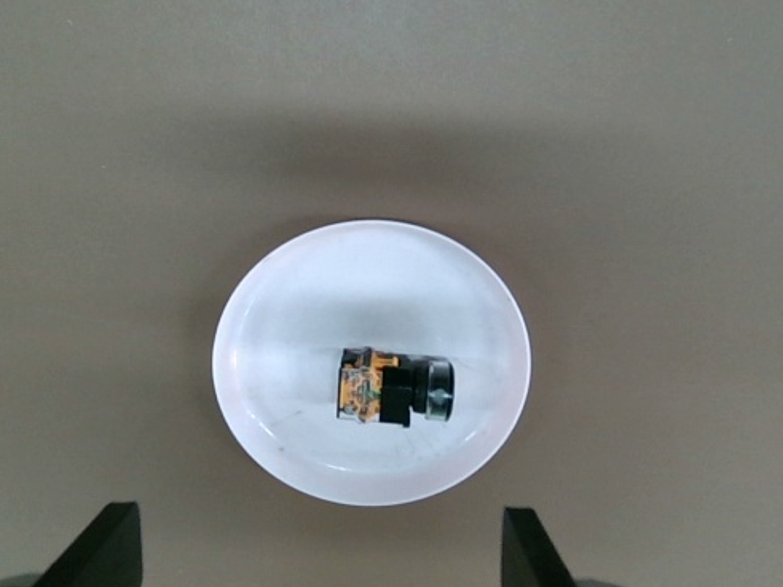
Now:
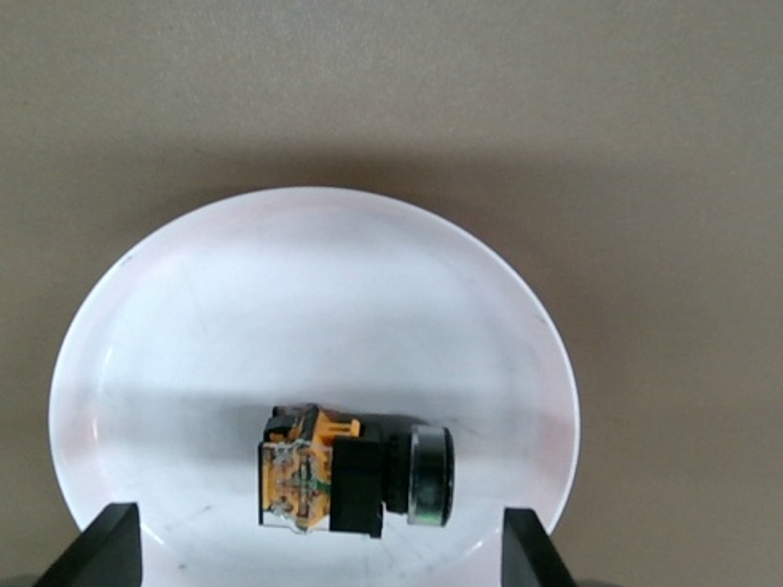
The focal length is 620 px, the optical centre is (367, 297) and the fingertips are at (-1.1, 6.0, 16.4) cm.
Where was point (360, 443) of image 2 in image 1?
[398, 370]
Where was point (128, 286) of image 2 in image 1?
[261, 275]
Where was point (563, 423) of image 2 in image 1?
[521, 363]
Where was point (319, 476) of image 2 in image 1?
[374, 388]
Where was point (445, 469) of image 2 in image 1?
[449, 389]
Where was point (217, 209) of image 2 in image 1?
[316, 233]
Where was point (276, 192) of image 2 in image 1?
[352, 222]
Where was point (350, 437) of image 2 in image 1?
[392, 366]
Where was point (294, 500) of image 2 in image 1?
[358, 403]
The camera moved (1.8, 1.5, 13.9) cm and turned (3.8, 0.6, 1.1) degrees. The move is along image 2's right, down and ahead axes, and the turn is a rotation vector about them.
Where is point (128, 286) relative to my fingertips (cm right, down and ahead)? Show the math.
Same point in image 1: (261, 275)
Lens distortion: small
Without the rotation = (261, 275) rotated by (-3.8, -0.6, -1.1) degrees = (254, 318)
Shift in x = 254 − 128 = 126 px
Pixels from centre = 254 − 367 = -113 px
Depth = (focal length × move right − pixels from centre × move ahead) / shift = (620 × 1.8 − (-113) × 13.9) / 126 = (1116 − (-1570.7)) / 126 = 2686.7 / 126 = 21.3 cm
Right of the camera = (x − centre x) × depth / focal length = (128 − 367) × 21.3 / 620 = -8.2 cm
Down from the camera = (y − centre y) × depth / focal length = (286 − 297) × 21.3 / 620 = -0.4 cm
From the fingertips = (right, down, depth) − fingertips = (-8.2, -0.4, 21.3) − (-1.1, 6.0, 16.4) = (-7.1, -6.4, 4.9) cm
If I closed now, would that point be between the fingertips? no
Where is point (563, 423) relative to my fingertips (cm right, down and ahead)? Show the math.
Same point in image 1: (521, 363)
Lens distortion: small
Without the rotation = (521, 363) rotated by (-3.8, -0.6, -1.1) degrees = (517, 402)
Shift in x = 517 − 563 = -46 px
Pixels from centre = 517 − 367 = 150 px
Depth = (focal length × move right − pixels from centre × move ahead) / shift = (620 × 1.8 − 150 × 13.9) / (-46) = (1116 − 2085) / (-46) = -969 / (-46) = 21.1 cm
Right of the camera = (x − centre x) × depth / focal length = (563 − 367) × 21.1 / 620 = 6.7 cm
Down from the camera = (y − centre y) × depth / focal length = (423 − 297) × 21.1 / 620 = 4.3 cm
From the fingertips = (right, down, depth) − fingertips = (6.7, 4.3, 21.1) − (-1.1, 6.0, 16.4) = (7.8, -1.7, 4.7) cm
If I closed now, would that point be between the fingertips? no
